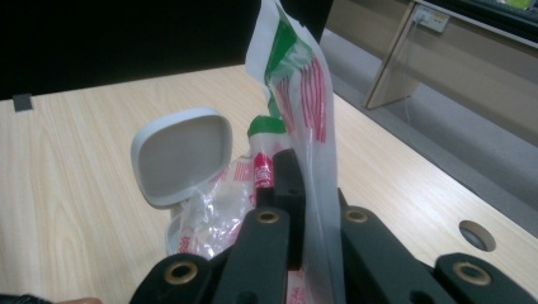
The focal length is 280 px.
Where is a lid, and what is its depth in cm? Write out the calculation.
Position in the image: (180, 155)
Endpoints: (135, 177), (230, 129)
Apparent size = sqrt((230 - 135)**2 + (177 - 129)**2) = 106 px
Real size ~ 7.5 cm
Distance from the camera = focal length * real size / apparent size = 280 * 7.5 / 106 = 19.8 cm
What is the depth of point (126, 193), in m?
0.34
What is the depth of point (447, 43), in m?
1.37
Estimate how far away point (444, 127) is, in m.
1.83
